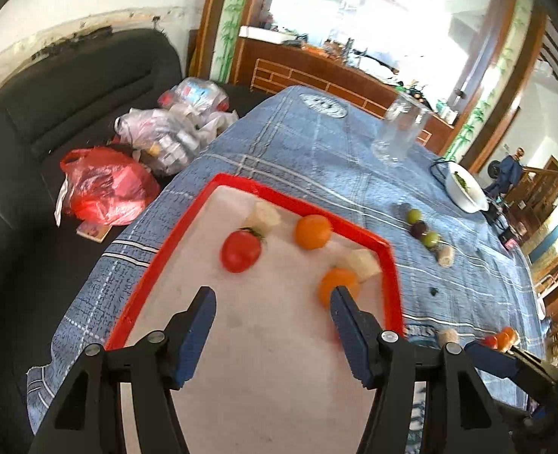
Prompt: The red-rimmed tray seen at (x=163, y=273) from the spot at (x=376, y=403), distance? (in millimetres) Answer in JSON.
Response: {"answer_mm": 158}

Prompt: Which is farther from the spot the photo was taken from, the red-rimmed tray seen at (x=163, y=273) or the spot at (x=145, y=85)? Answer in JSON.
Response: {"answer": "spot at (x=145, y=85)"}

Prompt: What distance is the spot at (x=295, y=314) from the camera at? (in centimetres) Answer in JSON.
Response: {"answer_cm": 17.9}

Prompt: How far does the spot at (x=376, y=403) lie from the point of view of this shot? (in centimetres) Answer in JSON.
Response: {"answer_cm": 4.7}

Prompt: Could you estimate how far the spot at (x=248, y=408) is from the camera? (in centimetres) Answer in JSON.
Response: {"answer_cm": 12.0}

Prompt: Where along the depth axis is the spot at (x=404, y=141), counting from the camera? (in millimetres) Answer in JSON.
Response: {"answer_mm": 397}

